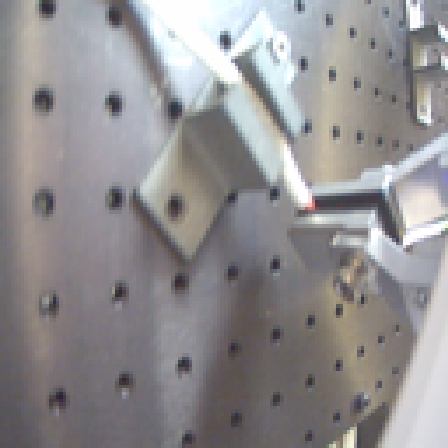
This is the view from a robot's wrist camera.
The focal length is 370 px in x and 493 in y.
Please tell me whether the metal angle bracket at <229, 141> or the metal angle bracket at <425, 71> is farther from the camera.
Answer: metal angle bracket at <425, 71>
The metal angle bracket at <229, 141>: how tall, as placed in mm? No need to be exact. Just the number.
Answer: 29
